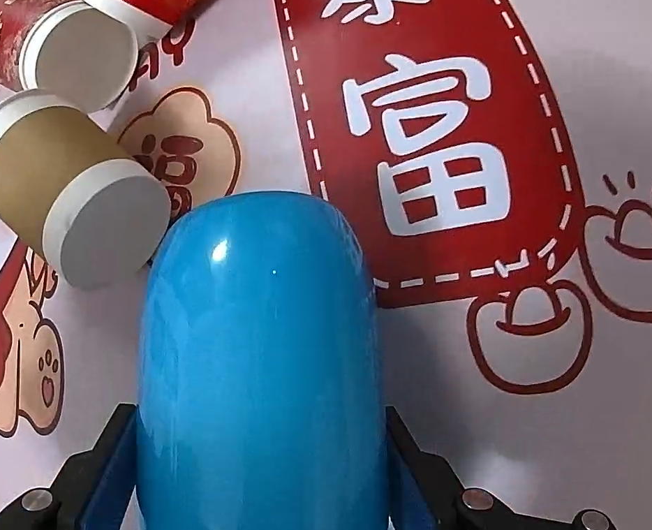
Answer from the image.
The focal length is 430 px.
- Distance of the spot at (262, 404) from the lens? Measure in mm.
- approximately 81 mm
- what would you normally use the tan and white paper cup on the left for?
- It's normally used for holding drinks.
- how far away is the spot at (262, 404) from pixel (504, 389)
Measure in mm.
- approximately 76 mm
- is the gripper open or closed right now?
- It looks closed around the glossy blue object, with a black jaw on each side of it.
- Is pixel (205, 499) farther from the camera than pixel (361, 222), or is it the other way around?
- pixel (361, 222)
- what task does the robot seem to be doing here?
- It seems to be handling a glossy blue rounded object over a printed surface, though the end goal isn't clear.
